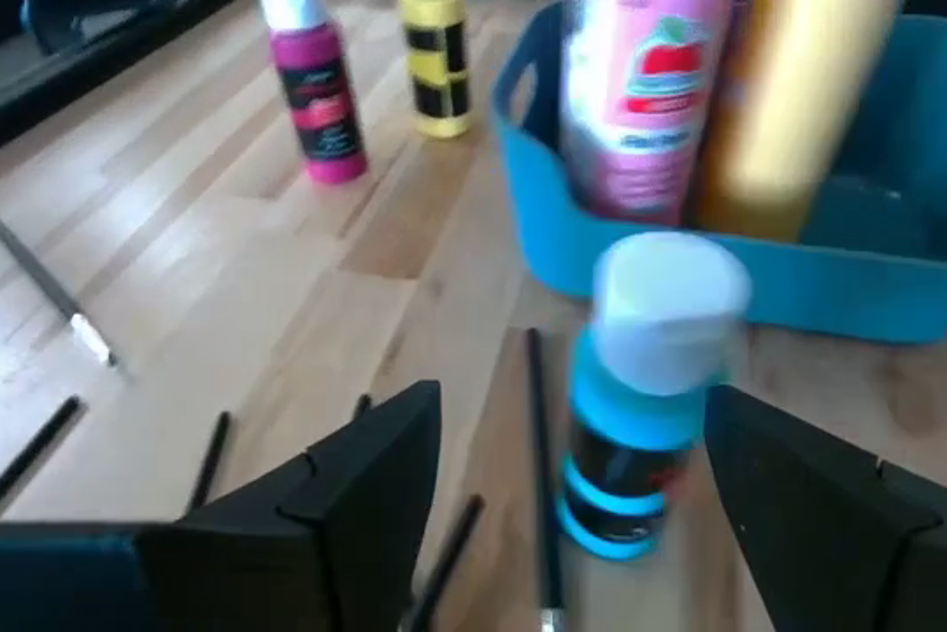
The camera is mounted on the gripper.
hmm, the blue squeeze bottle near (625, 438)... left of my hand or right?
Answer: right
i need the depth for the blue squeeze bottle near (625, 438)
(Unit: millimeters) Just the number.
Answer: 122
